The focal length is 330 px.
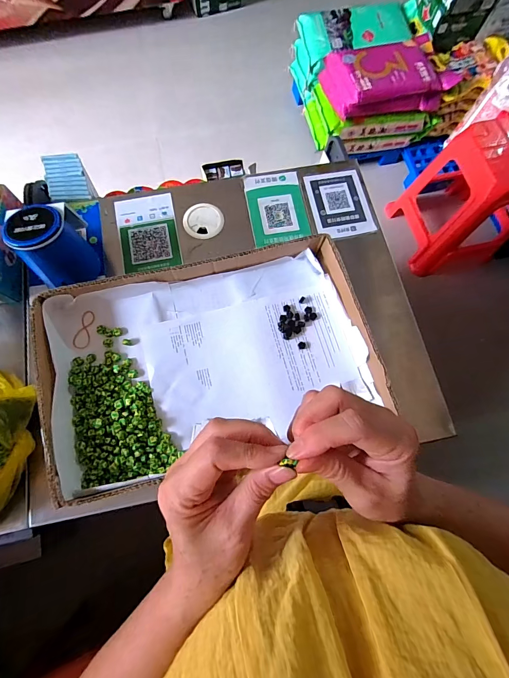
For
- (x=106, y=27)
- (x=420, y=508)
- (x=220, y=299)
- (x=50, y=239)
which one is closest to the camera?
(x=420, y=508)

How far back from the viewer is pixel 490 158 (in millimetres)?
1193

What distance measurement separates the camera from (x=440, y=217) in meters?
1.495

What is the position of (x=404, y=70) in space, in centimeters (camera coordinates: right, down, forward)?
(59.7, -107.9, 131.0)

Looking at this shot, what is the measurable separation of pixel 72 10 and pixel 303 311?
2.226 metres

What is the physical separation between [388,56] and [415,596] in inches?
71.00

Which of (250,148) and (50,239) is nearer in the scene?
(50,239)

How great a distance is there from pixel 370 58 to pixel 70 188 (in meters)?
1.406

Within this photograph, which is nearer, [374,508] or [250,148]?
[374,508]

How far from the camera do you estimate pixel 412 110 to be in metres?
1.405

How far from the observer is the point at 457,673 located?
15.5 cm

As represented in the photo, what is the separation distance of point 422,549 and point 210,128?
1.905 metres

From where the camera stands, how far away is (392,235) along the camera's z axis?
1593 mm

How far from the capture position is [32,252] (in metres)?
0.413

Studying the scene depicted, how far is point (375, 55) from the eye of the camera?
1.334 metres

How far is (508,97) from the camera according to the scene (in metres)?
1.337

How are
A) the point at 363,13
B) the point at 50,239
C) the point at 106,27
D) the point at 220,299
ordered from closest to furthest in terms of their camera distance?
1. the point at 50,239
2. the point at 220,299
3. the point at 363,13
4. the point at 106,27

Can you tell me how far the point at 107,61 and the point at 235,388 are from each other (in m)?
2.237

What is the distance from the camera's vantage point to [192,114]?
65.25 inches

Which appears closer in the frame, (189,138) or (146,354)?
(146,354)

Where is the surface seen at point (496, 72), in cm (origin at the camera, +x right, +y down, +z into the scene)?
(99.6, -110.3, 136.6)

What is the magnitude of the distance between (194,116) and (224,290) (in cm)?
158.5

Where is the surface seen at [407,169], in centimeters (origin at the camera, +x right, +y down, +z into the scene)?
(73.9, -82.5, 160.0)
